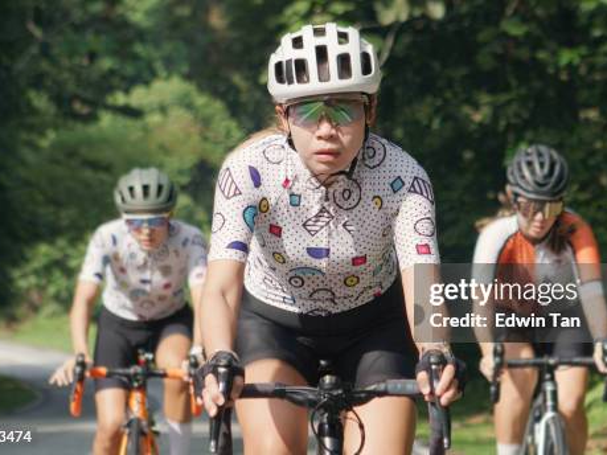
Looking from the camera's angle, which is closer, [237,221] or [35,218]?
[237,221]

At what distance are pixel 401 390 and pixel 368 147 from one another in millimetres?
1207

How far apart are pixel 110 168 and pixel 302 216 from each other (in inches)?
1936

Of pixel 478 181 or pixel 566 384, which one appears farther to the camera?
pixel 478 181

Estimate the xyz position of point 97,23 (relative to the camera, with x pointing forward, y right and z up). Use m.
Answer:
(50.45, -3.39, 3.35)

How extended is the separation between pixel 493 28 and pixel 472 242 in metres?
2.39

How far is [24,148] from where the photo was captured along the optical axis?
4361 cm

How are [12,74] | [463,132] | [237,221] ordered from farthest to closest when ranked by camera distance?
[12,74] → [463,132] → [237,221]

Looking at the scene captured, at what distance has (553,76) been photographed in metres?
34.2

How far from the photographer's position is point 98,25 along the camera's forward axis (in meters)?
50.1

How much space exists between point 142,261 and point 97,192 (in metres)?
37.5

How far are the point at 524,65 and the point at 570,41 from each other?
59 cm

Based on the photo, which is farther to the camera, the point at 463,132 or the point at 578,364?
the point at 463,132

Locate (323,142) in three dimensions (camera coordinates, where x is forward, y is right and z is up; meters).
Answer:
(10.54, 0.07, 0.29)

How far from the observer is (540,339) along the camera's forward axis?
18.1m

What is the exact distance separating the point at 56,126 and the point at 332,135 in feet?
139

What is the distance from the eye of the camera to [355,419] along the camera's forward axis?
35.3ft

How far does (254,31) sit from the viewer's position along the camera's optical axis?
4567cm

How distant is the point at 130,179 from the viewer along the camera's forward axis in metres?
19.6

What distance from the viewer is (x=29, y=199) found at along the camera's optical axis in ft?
151

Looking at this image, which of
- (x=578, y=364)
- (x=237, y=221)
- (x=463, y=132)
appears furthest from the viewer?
(x=463, y=132)

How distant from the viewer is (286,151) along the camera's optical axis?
10.9m

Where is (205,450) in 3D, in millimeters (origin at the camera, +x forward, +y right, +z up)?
(27122, -864, -1967)
